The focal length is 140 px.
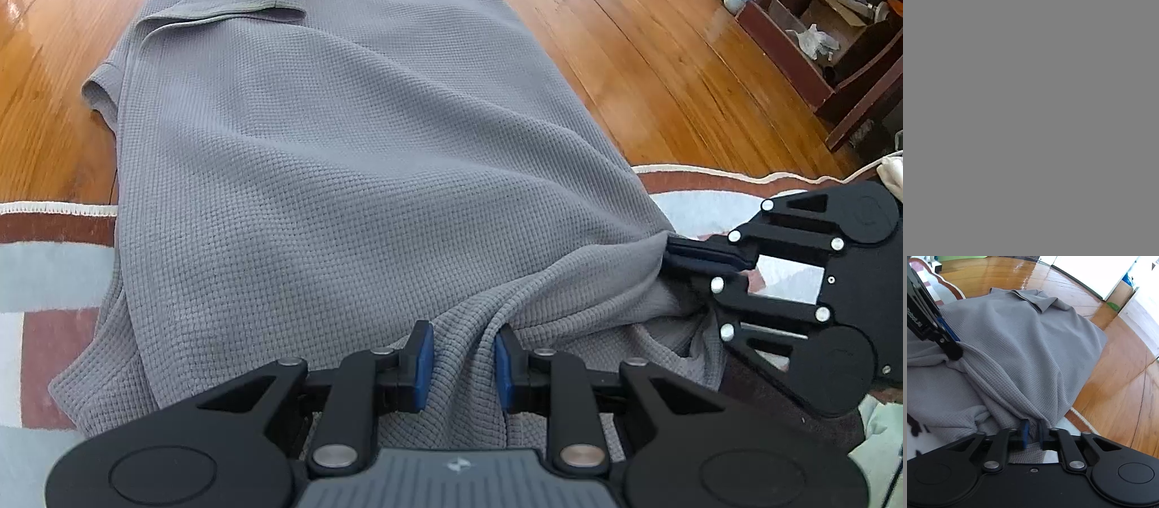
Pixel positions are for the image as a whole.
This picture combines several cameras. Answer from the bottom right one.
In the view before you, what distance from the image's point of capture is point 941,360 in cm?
14.3

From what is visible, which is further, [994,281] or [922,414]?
[994,281]

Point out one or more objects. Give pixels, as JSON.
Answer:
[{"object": "shirt", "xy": [1026, 349]}]

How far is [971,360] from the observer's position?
14.6 cm

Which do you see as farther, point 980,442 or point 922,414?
point 922,414

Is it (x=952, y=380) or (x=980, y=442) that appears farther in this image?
(x=952, y=380)

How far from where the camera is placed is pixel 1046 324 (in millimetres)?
297

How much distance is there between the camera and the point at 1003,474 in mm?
50

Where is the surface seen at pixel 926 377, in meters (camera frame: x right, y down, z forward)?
(-0.120, -0.007, 0.133)

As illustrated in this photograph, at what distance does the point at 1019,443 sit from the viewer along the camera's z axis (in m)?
0.09

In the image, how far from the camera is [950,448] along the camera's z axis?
66mm

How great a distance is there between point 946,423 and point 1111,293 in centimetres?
127.0

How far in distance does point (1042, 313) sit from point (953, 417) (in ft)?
1.00

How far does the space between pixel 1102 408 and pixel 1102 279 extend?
3.838 ft

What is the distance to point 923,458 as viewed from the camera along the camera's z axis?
1.90 inches

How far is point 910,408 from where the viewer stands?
0.12m

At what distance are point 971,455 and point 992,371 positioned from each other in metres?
0.09

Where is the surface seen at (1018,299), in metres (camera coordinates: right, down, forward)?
(-0.036, -0.212, 0.329)
